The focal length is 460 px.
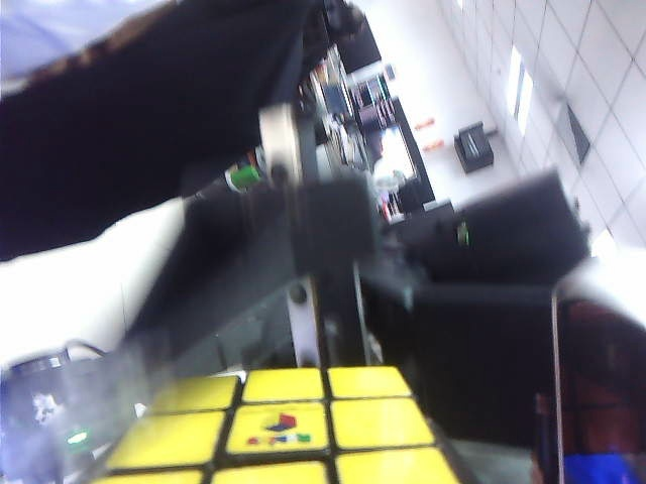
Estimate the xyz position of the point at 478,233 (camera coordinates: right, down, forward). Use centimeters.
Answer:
(6.3, -0.4, 19.5)

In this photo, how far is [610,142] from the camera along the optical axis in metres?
2.769

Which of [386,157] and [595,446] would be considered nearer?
[595,446]

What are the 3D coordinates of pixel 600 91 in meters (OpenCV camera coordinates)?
(1.562, -0.886, 2.679)

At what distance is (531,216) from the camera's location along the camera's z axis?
0.188m

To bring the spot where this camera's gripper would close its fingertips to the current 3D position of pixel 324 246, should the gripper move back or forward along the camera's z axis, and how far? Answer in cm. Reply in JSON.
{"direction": "forward", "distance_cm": 1.9}

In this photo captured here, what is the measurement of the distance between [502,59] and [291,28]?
3.724 m

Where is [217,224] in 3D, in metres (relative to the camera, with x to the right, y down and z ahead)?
(-0.033, -0.005, 0.132)

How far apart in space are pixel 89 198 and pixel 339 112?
242.1 cm

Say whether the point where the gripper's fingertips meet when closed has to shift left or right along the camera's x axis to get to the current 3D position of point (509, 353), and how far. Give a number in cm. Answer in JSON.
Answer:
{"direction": "right", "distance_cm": 6.0}

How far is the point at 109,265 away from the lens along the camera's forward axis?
1.576 meters

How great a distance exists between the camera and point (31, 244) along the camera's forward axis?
67.6cm

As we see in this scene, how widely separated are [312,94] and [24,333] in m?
2.123

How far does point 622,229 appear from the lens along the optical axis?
117.94 inches

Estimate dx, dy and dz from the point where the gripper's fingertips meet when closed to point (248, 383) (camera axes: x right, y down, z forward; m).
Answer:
(-0.008, -0.009, 0.001)

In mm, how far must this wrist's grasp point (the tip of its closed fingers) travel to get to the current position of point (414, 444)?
29

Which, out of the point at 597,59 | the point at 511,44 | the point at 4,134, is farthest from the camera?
the point at 511,44

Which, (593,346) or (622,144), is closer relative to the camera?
(593,346)

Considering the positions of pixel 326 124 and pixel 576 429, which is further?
pixel 326 124

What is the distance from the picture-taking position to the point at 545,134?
357.1cm

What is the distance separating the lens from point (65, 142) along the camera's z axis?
599 millimetres

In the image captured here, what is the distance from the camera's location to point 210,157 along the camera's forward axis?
670mm

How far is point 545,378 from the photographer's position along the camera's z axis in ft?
0.404

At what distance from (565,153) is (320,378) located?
3.760 meters

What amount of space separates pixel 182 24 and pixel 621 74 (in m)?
2.593

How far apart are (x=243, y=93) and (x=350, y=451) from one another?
0.627 metres

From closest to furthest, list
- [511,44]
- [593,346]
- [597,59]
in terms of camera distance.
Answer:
1. [593,346]
2. [597,59]
3. [511,44]
